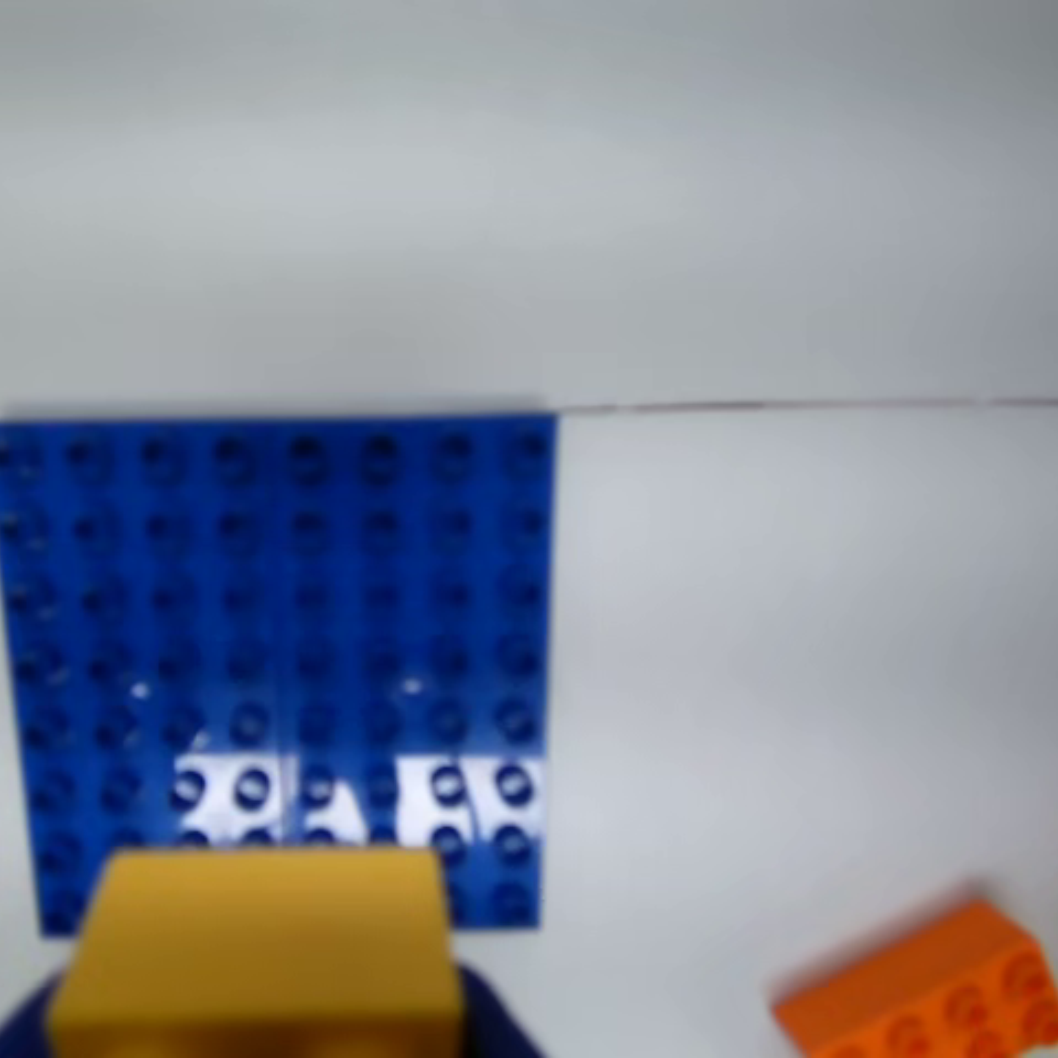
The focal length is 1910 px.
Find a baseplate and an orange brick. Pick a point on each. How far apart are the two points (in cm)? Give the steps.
Baseplate: pixel (276, 627), depth ≈ 37.4 cm
Orange brick: pixel (962, 990), depth ≈ 39.0 cm
Difference in the image plane ≈ 15.8 cm
Depth difference = 39.0 - 37.4 = 1.6 cm
Total distance = √(difference in the image plane² + depth difference²) = √(15.8² + 1.6²) = 15.9 cm
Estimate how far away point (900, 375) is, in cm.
37.5
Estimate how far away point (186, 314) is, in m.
0.36
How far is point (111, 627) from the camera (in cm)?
37.5
